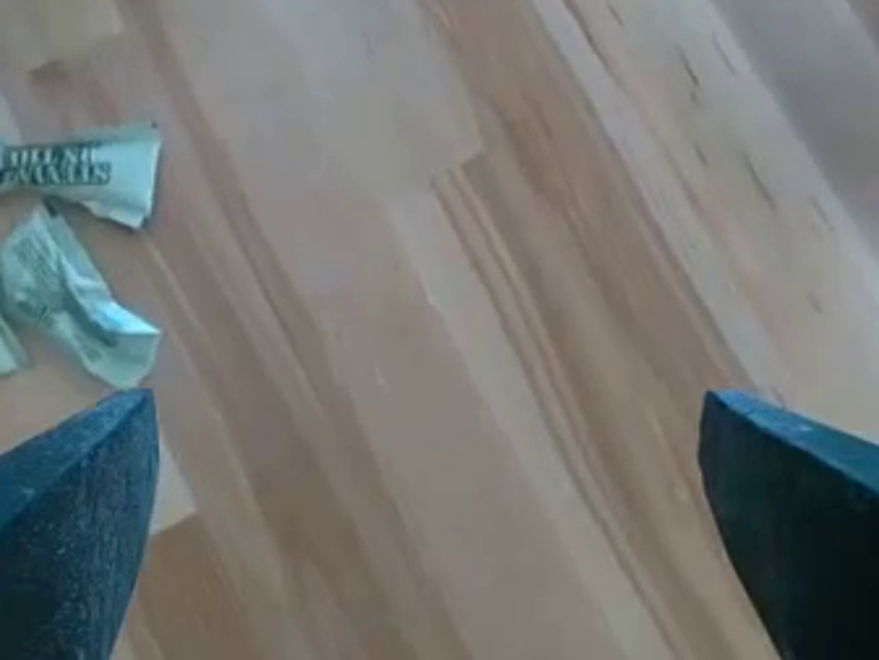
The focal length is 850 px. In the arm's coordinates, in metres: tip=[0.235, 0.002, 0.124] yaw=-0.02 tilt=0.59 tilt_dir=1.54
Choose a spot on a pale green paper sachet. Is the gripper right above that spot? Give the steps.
Pale green paper sachet: at (53, 290)
Going straight down, the gripper lands at: (392, 450)
Error right in the image ≈ -0.097 m
Error up in the image ≈ 0.043 m
Image right, in the arm's axes = (cos(yaw), sin(yaw)) = (cos(-0.02), sin(-0.02)) = (1.000, -0.020)
Image up, in the arm's axes = (-sin(yaw), cos(yaw)) = (0.020, 1.000)
Move = error right × image right + error up × image up = -0.097 × (1.000, -0.020) + 0.043 × (0.020, 1.000) = (-0.096, 0.045) m
Target = tip + move = (0.235, 0.002) + (-0.096, 0.045) = (0.139, 0.047) m
Distance to move = √((-0.096)² + 0.045²) = 0.106 m
Lined up (within 0.02 m)? 0.106 ≥ 0.02, so no
